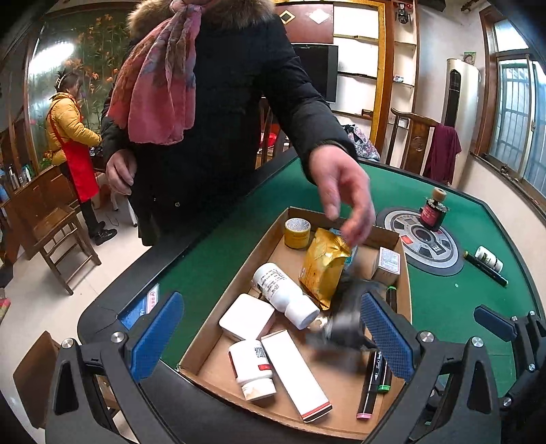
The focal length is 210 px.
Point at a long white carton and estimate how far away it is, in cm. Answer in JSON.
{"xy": [295, 376], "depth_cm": 15.1}
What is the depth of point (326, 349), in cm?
19.7
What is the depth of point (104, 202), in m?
1.86
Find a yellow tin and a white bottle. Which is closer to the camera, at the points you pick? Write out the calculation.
Yellow tin: pixel (298, 233), depth ≈ 30.8 cm
White bottle: pixel (283, 294), depth ≈ 21.0 cm
Depths: 21.0 < 30.8
Answer: white bottle
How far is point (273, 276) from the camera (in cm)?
22.7
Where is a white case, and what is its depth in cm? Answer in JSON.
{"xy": [247, 318], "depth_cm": 20.4}
